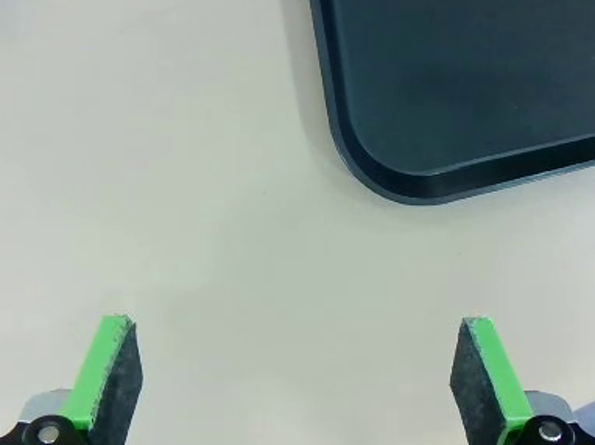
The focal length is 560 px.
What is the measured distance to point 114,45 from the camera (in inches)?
10.29

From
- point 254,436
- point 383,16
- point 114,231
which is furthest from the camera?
point 254,436

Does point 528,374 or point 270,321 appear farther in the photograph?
point 528,374

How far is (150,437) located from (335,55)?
0.903 feet

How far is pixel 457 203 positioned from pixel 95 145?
0.690 ft

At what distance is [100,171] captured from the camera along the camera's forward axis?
0.935 feet

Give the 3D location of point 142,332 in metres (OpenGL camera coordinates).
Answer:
(-0.093, -0.067, -0.325)

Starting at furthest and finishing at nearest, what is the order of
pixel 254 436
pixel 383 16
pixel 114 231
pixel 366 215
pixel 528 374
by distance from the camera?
pixel 528 374 > pixel 254 436 > pixel 366 215 > pixel 114 231 > pixel 383 16

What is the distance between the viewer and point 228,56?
0.899 ft

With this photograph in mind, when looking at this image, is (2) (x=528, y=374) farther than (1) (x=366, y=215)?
Yes

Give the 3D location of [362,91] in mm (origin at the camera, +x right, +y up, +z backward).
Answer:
(34, 69, -290)

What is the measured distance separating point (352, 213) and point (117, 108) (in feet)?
0.468

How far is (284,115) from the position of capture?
0.956 feet

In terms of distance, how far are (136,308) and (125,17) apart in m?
0.165

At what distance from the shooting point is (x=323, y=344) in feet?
1.150

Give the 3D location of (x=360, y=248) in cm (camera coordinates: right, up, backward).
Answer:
(3.7, -1.5, -32.9)

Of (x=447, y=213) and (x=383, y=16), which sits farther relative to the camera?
(x=447, y=213)

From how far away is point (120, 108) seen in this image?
0.274 metres

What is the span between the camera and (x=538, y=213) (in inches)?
13.52

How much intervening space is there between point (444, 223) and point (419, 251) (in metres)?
0.023

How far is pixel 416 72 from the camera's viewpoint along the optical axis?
291mm

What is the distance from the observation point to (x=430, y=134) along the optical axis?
306 millimetres
